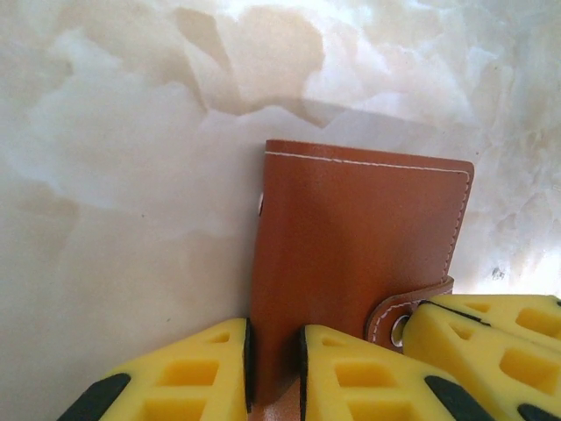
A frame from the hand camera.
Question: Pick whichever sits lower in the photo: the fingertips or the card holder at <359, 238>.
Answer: The fingertips are lower in the photo.

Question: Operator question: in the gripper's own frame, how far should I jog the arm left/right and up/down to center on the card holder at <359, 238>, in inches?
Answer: It's 0.9 in right and 1.0 in up.

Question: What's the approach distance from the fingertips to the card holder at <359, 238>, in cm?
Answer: Around 1.0 cm to go.

